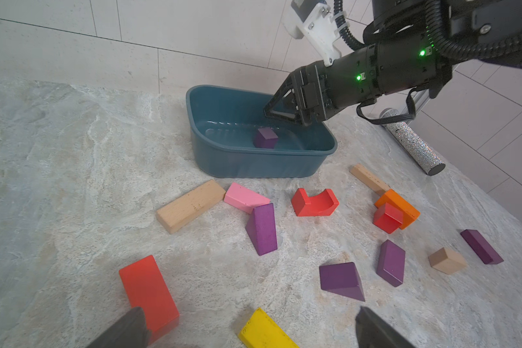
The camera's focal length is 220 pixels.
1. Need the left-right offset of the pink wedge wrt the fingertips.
left 1.7 centimeters
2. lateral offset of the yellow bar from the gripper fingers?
right 1.9 centimeters
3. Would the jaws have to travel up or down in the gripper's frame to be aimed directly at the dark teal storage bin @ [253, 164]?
down
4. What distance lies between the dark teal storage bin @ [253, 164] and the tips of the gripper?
24.7 centimeters
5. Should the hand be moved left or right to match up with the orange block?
right
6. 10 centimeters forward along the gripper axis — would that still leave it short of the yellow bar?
no
